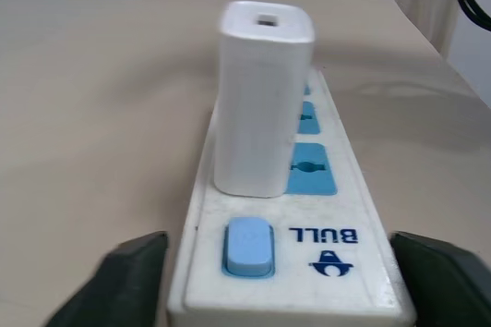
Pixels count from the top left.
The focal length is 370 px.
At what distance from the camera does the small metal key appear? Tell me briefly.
I can't see the small metal key here.

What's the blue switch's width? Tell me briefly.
1.3 centimeters, roughly.

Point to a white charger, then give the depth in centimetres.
x=262, y=96, 8.7 centimeters

